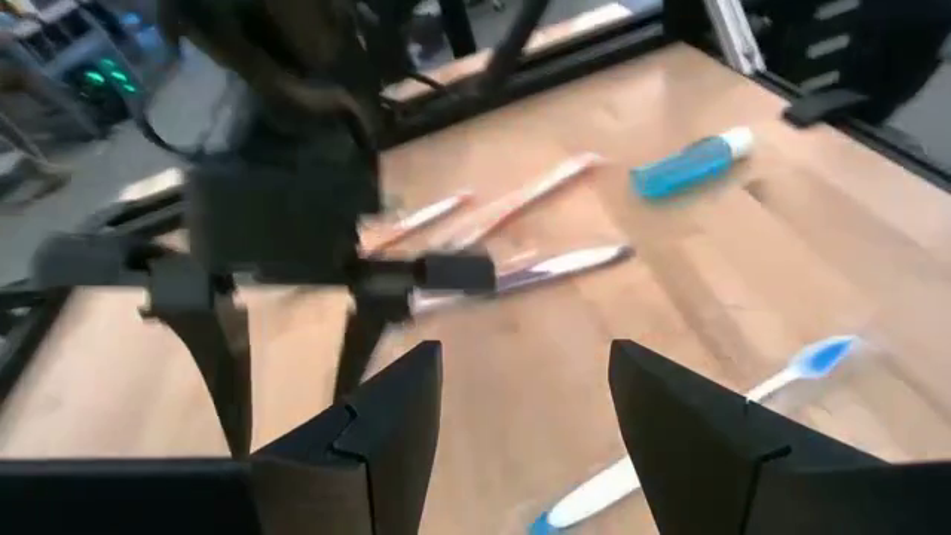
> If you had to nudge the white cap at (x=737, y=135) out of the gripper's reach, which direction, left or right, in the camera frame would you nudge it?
right
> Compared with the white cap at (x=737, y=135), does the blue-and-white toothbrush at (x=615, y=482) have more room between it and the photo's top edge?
yes
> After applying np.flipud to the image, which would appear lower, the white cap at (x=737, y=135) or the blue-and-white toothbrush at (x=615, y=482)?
the white cap
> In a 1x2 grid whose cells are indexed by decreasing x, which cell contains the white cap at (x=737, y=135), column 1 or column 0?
column 0
